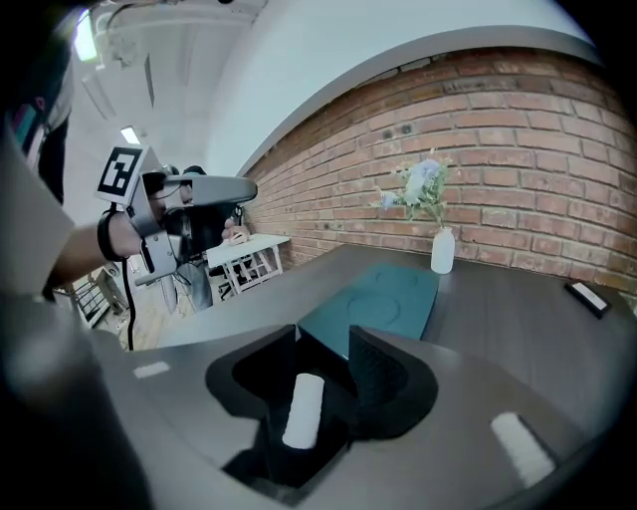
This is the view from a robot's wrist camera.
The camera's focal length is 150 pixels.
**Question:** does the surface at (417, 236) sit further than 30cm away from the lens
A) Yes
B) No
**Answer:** A) Yes

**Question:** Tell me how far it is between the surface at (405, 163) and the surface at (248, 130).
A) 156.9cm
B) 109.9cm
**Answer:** B) 109.9cm

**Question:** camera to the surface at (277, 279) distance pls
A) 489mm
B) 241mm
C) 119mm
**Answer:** A) 489mm

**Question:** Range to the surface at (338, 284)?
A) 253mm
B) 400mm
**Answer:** B) 400mm

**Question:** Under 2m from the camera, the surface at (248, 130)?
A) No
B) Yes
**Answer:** B) Yes

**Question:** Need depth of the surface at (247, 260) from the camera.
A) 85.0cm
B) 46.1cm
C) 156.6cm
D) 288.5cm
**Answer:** C) 156.6cm

